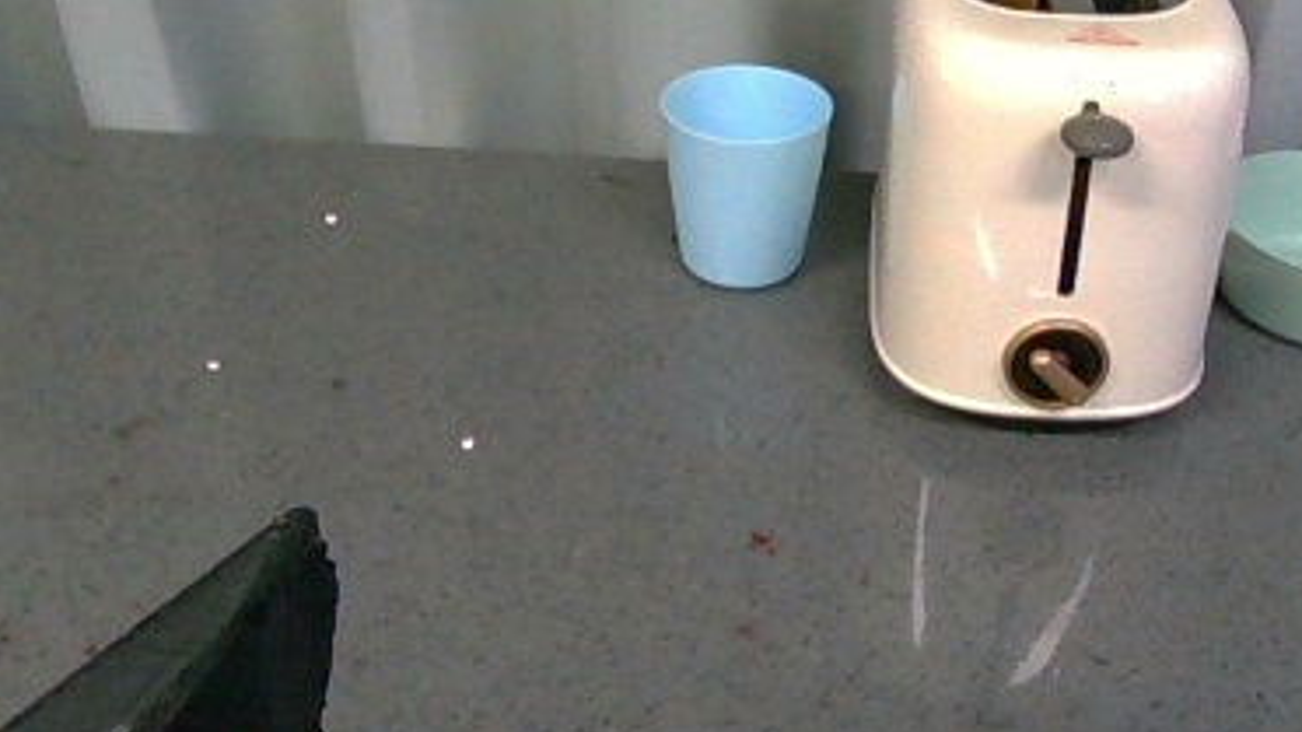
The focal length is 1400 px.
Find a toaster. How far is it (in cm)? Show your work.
Location: (1065, 134)
Edges: (887, 135), (1236, 168)
Apparent span = sqrt((1236 - 887)^2 + (168 - 135)^2) = 351 px
Physical span ≈ 12.6 cm
Depth = focal length * physical span / apparent span = 1400 * 12.6 / 351 = 50.3 cm
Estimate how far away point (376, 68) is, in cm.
73.5
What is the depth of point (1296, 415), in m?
0.573
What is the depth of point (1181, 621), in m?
0.472
